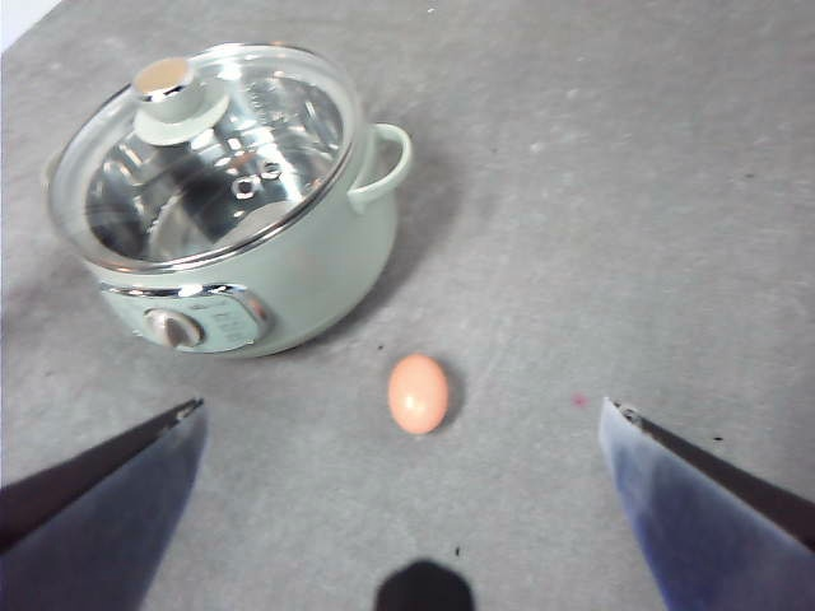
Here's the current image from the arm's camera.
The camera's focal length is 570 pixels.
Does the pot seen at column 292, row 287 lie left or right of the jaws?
left

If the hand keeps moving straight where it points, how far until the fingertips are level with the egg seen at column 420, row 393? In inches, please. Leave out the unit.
9.2

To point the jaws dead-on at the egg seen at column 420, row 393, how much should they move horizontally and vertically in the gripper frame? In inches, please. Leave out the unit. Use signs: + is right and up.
0.1, -5.1

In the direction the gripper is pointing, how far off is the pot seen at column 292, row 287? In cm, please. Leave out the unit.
26.5

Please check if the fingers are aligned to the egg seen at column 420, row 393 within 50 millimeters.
No

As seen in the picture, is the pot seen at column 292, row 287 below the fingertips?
No

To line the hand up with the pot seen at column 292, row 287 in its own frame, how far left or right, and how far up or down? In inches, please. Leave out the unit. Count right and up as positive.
-3.4, -2.5

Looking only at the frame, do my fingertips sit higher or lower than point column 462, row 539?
Higher

